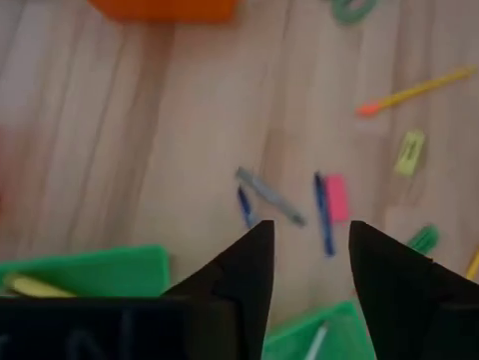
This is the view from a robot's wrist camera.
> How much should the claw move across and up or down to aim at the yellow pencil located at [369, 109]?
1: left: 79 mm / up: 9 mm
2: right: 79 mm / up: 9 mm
2: right: 79 mm / up: 9 mm
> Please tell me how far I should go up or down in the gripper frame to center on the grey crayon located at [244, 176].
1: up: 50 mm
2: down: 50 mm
2: down: 50 mm
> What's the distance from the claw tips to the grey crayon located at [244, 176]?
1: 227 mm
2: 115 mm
1: 227 mm
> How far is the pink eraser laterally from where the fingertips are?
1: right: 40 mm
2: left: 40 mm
1: right: 40 mm
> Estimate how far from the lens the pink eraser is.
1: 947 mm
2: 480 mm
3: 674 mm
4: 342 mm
4: 342 mm
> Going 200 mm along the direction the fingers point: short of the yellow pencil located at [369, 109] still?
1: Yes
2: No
1: Yes
